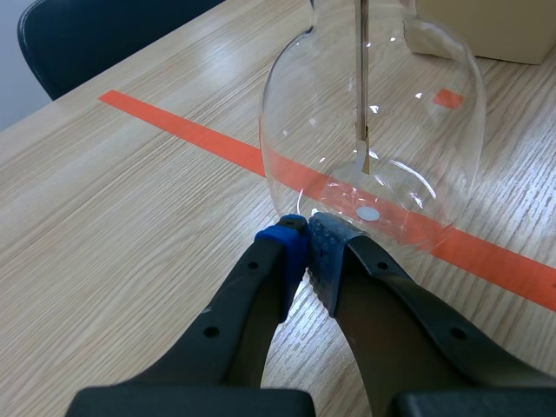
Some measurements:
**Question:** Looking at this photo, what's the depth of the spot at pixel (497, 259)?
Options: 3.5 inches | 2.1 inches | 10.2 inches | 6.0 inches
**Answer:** 6.0 inches

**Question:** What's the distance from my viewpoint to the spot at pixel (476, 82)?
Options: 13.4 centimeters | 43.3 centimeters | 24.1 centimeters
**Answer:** 24.1 centimeters

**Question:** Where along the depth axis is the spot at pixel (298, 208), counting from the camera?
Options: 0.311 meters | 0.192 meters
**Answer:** 0.192 meters

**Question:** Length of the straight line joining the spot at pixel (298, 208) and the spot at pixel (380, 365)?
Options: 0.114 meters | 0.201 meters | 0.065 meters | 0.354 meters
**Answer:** 0.114 meters

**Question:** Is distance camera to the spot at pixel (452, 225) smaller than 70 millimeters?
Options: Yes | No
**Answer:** No

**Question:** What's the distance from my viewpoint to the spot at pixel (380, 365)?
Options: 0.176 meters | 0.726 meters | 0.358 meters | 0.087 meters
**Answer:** 0.087 meters

